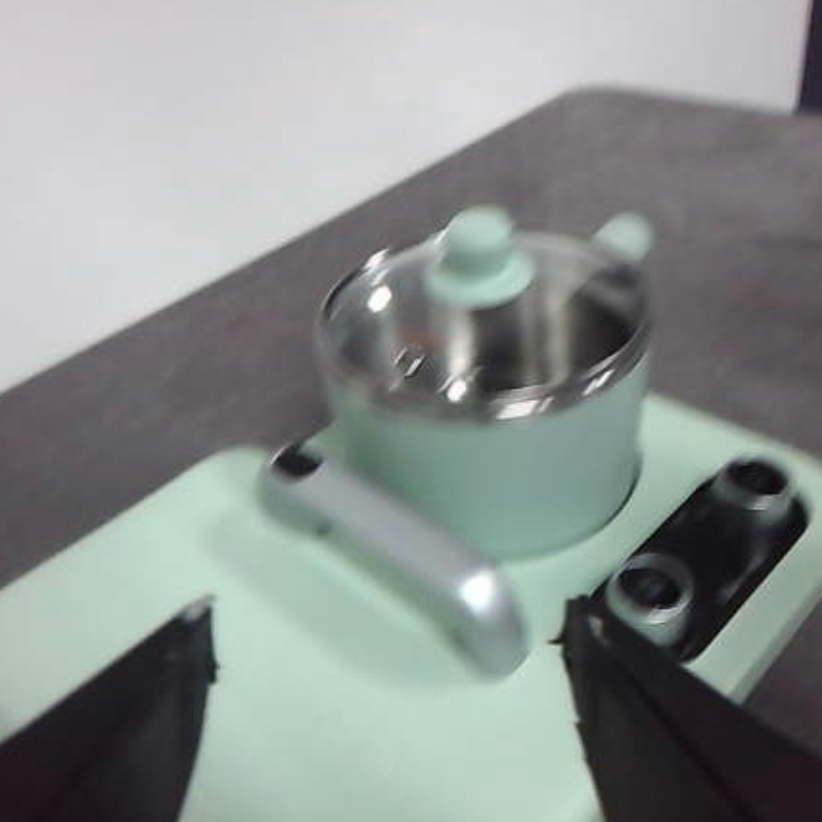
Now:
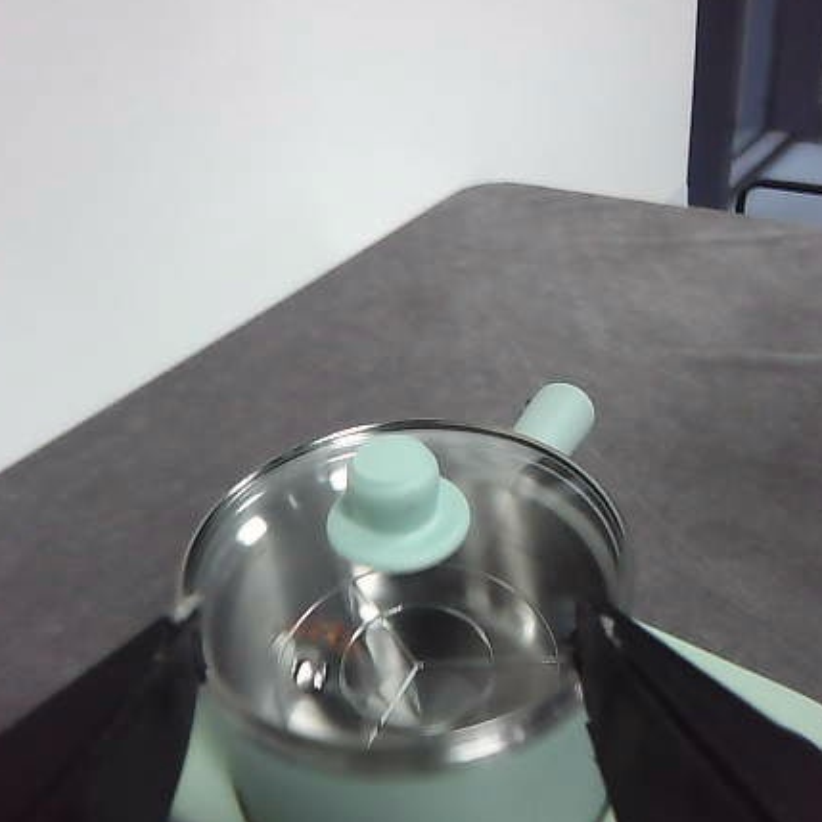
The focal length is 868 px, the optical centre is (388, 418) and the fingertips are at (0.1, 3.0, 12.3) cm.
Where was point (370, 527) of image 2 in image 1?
[458, 275]
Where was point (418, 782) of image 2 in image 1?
[475, 431]
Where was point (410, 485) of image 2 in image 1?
[489, 241]
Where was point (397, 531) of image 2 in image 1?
[477, 276]
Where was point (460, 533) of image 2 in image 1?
[522, 285]
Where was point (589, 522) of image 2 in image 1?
[625, 298]
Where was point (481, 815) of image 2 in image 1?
[519, 468]
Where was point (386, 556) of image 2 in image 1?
[467, 292]
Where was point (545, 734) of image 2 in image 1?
[566, 409]
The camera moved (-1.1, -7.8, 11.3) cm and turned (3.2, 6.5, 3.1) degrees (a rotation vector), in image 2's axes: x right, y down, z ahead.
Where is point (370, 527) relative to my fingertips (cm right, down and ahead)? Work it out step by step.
Match in image 1: (458, 275)
Lens distortion: small
Without the rotation = (458, 275) rotated by (-3.2, -6.5, -3.1) degrees = (353, 324)
Disparity in y = 324 - 527 = -203 px
Pixels from centre = 324 - 418 = -94 px
Depth = (focal length · move down - pixels from centre · move ahead) / disparity = (868 · (-7.8) - (-94) · 11.3) / (-203) = (-6770.4 - (-1062.2)) / (-203) = -5708.2 / (-203) = 28.1 cm
Right of the camera = (x - centre x) · depth / focal length = (370 - 388) · 28.1 / 868 = -0.6 cm
Down from the camera = (y - centre y) · depth / focal length = (527 - 418) · 28.1 / 868 = 3.5 cm
From the fingertips = (right, down, depth) - fingertips = (-0.6, 3.5, 28.1) - (0.1, 3.0, 12.3) = (-0.7, 0.5, 15.8) cm
Would the fingertips close on that exact spot? no
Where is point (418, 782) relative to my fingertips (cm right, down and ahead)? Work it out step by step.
Match in image 1: (475, 431)
Lens distortion: small
Without the rotation = (475, 431) rotated by (-3.2, -6.5, -3.1) degrees = (378, 477)
Disparity in y = 477 - 782 = -305 px
Pixels from centre = 477 - 418 = 59 px
Depth = (focal length · move down - pixels from centre · move ahead) / disparity = (868 · (-7.8) - 59 · 11.3) / (-305) = (-6770.4 - 666.7) / (-305) = -7437.1 / (-305) = 24.4 cm
Right of the camera = (x - centre x) · depth / focal length = (418 - 388) · 24.4 / 868 = 0.8 cm
Down from the camera = (y - centre y) · depth / focal length = (782 - 418) · 24.4 / 868 = 10.2 cm
From the fingertips = (right, down, depth) - fingertips = (0.8, 10.2, 24.4) - (0.1, 3.0, 12.3) = (0.7, 7.2, 12.1) cm
Would the fingertips close on that exact spot? no
